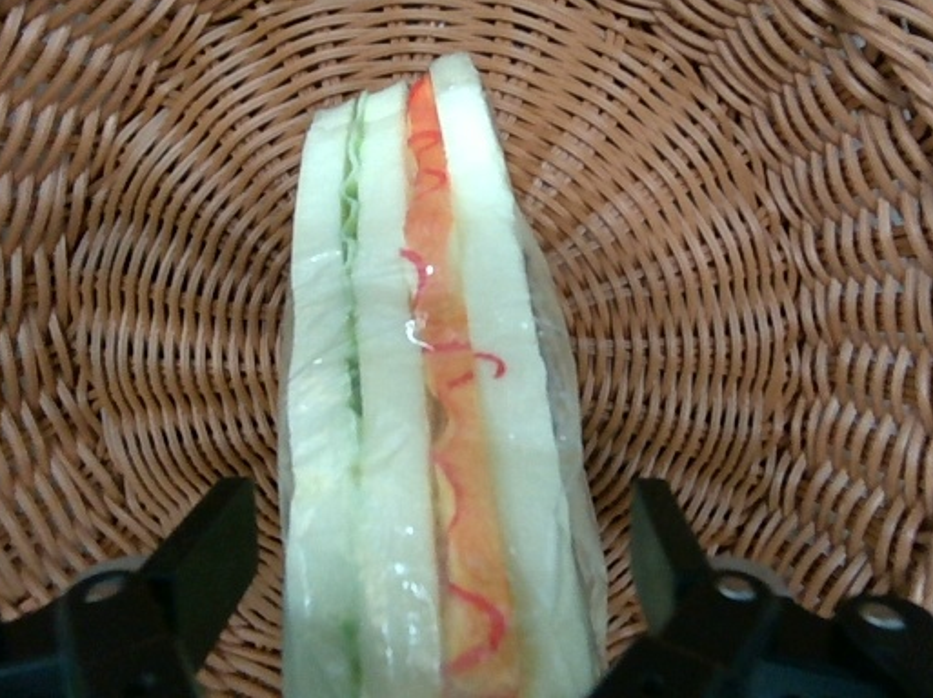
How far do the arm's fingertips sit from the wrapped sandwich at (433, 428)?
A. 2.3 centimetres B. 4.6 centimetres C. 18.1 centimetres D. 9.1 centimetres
B
